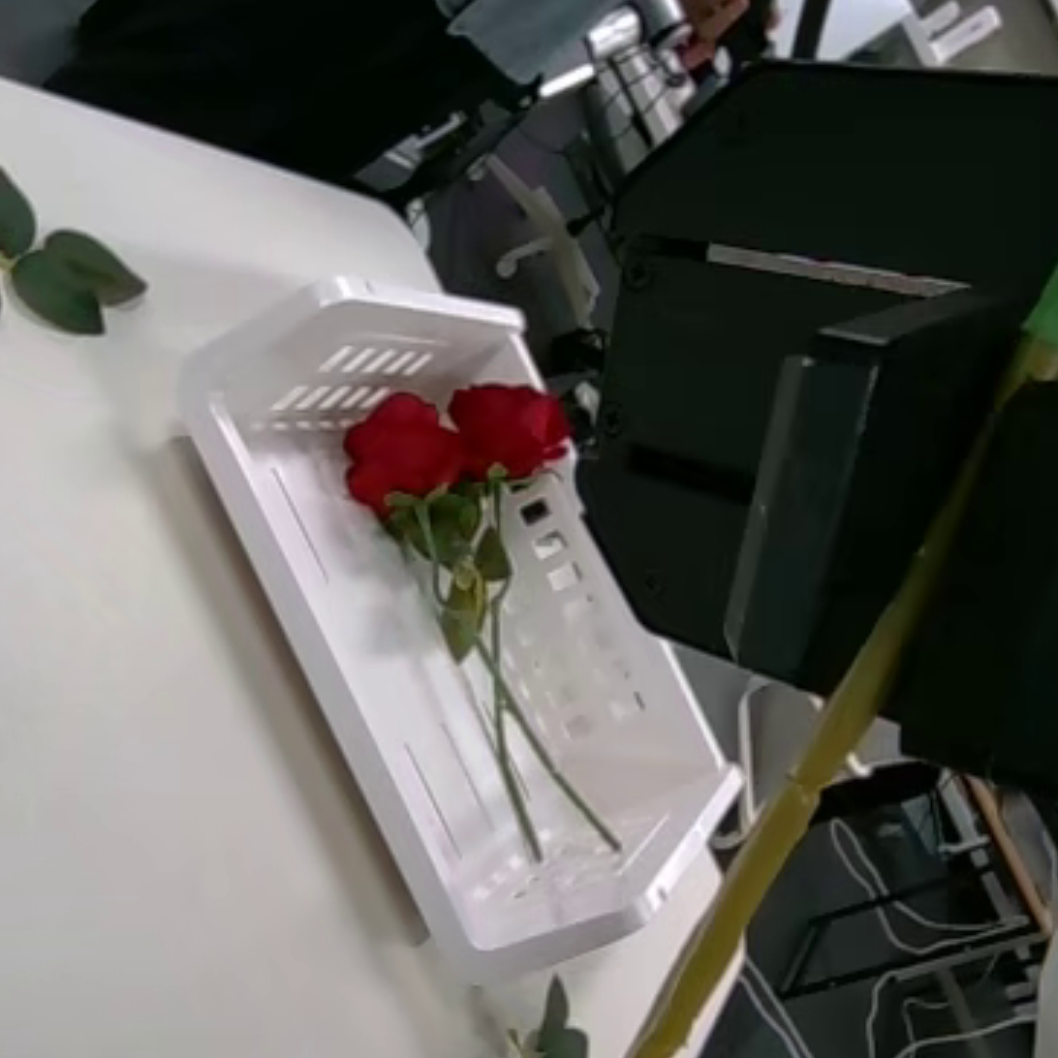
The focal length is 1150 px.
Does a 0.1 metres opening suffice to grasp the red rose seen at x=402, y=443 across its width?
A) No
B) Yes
B
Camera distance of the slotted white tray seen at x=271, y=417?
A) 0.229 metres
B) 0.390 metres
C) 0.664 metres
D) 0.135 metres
C
